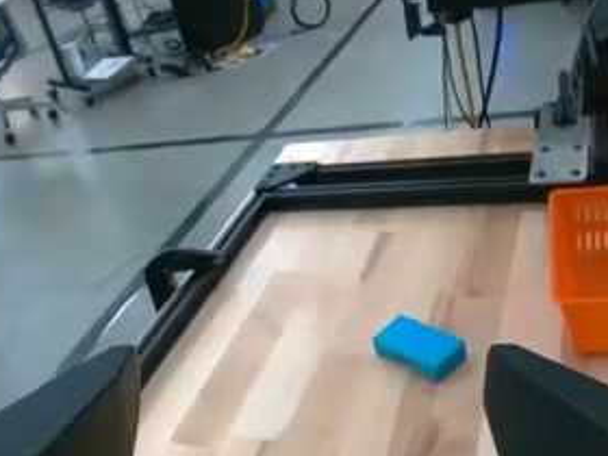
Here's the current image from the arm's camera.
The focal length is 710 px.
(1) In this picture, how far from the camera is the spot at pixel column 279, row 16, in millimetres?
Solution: about 5629 mm
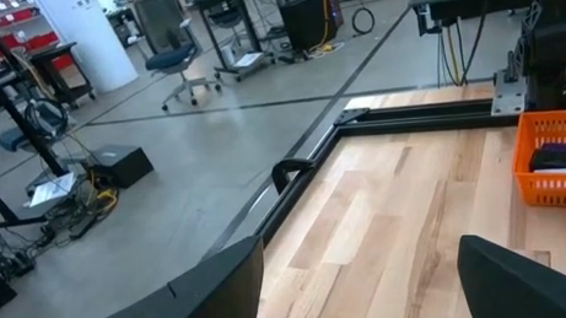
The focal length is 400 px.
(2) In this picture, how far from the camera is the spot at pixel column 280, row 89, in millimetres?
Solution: about 4211 mm
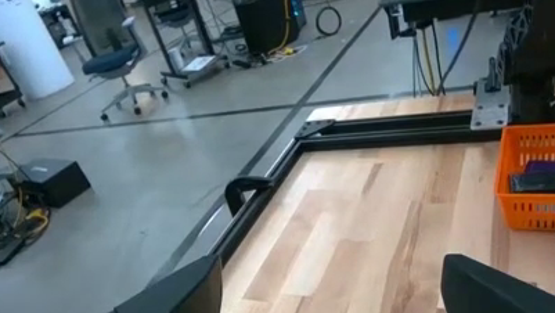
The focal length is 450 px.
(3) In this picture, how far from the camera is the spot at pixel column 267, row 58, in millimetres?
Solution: about 5001 mm
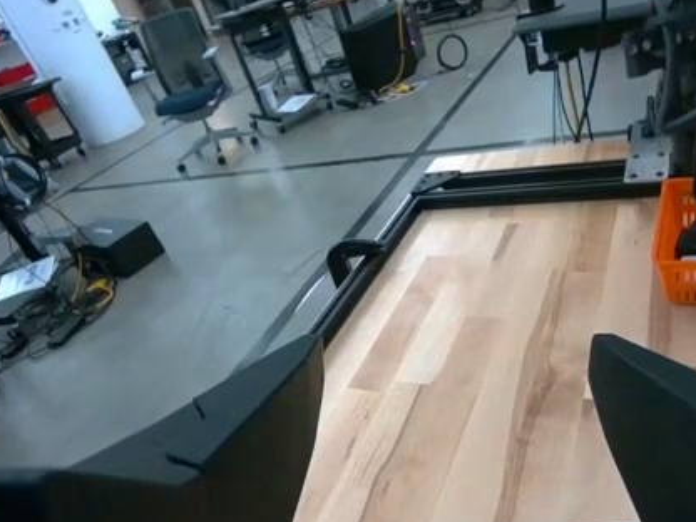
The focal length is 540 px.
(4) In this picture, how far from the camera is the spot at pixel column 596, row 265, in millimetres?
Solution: about 550 mm
